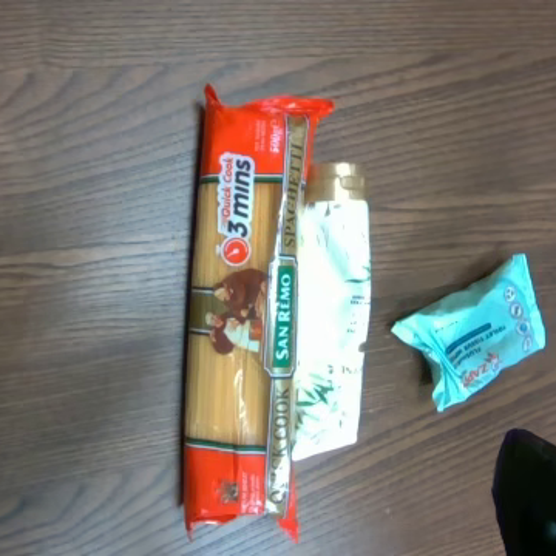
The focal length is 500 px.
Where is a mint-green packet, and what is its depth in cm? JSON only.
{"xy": [476, 332], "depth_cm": 39.6}
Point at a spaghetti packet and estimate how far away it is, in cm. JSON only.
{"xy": [260, 132], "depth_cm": 33.4}
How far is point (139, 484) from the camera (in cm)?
35.7
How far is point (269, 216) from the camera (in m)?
0.337
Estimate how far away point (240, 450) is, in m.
0.334
